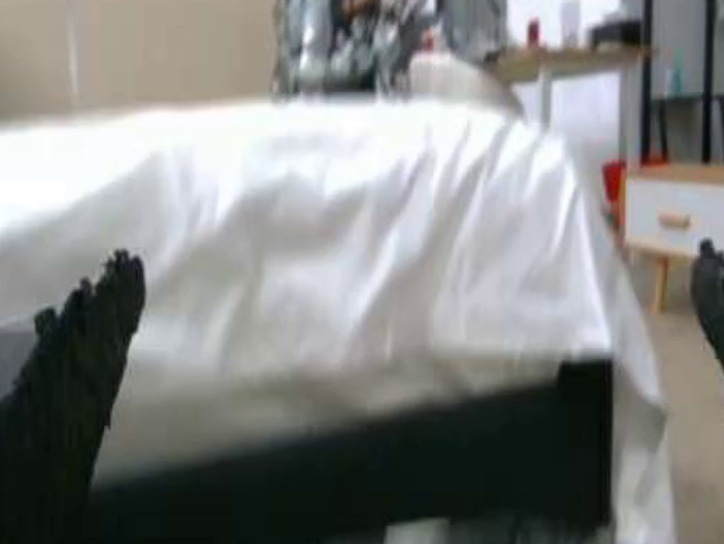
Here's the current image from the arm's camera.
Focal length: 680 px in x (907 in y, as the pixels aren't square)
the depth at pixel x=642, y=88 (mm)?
3749 mm

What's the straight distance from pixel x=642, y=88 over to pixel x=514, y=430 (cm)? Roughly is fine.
350 cm

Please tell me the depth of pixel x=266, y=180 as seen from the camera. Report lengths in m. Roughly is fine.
0.57 m

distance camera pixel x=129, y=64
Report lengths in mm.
3340 mm

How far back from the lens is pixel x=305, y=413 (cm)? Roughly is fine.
60 cm

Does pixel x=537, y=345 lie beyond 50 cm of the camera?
yes

